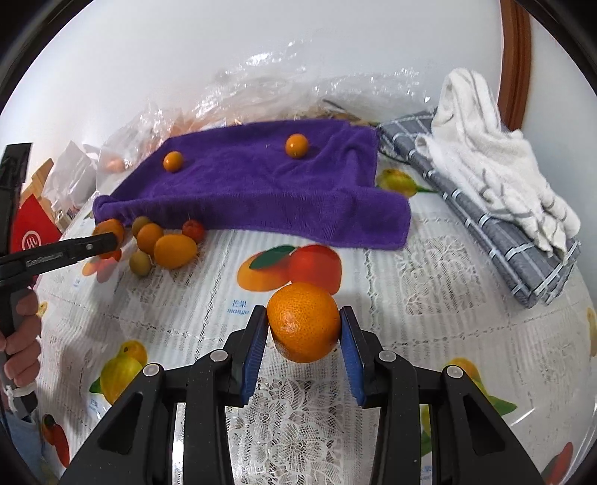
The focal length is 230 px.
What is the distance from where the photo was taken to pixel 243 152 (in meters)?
0.319

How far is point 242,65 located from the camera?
1.025 feet

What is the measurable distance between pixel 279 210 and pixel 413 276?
0.406ft

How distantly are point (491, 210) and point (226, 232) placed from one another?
0.876 ft

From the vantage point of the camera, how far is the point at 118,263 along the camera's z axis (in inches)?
7.99

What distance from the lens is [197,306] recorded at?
166 mm

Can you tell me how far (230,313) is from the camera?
0.161 m

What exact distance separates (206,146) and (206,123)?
0.191 ft

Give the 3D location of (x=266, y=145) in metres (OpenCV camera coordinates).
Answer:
(-0.057, -0.168, 0.326)

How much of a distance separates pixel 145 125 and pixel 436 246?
544 mm

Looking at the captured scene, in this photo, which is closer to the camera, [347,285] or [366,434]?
[366,434]

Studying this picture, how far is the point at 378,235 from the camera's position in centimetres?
18.3

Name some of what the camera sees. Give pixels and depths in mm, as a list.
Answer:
- desk [410, 299]: 155 mm
- mandarin [304, 323]: 101 mm

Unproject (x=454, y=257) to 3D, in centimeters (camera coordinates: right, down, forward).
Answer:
(13.5, 0.3, 17.4)

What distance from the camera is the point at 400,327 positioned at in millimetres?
142

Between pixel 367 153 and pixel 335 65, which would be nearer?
pixel 367 153

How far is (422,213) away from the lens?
8.43 inches
